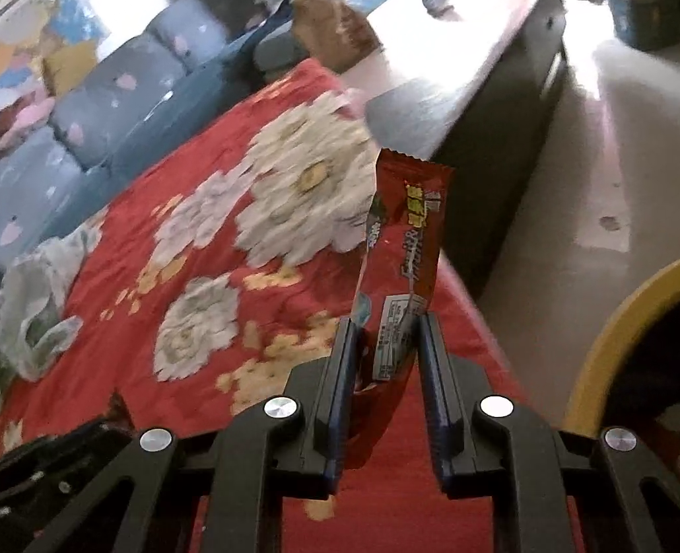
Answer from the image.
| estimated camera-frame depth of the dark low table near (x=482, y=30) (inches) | 31.3 |
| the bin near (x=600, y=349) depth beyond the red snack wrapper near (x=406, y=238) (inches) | 3.2 |
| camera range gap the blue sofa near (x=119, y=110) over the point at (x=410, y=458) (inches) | 79.8 |
